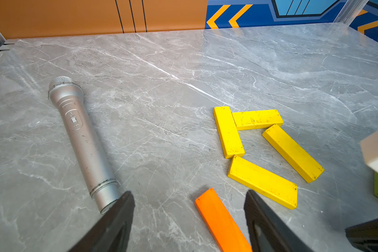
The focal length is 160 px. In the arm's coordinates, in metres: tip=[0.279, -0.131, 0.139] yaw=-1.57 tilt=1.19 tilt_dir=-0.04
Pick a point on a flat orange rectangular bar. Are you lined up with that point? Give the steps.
Flat orange rectangular bar: at (222, 222)
Spot straight below the gripper: (181, 227)
Error right in the image ≈ 0.050 m
Error up in the image ≈ 0.004 m
Image right, in the arm's axes = (cos(yaw), sin(yaw)) = (cos(-1.57), sin(-1.57)) = (0.001, -1.000)
Image up, in the arm's axes = (-sin(yaw), cos(yaw)) = (1.000, 0.001)
Move = error right × image right + error up × image up = 0.050 × (0.001, -1.000) + 0.004 × (1.000, 0.001) = (0.004, -0.050) m
Goal = tip + move = (0.279, -0.131) + (0.004, -0.050) = (0.283, -0.181) m
Length of the move = √(0.004² + (-0.050)²) = 0.050 m
Lined up (within 0.02 m)? 0.050 ≥ 0.02, so no
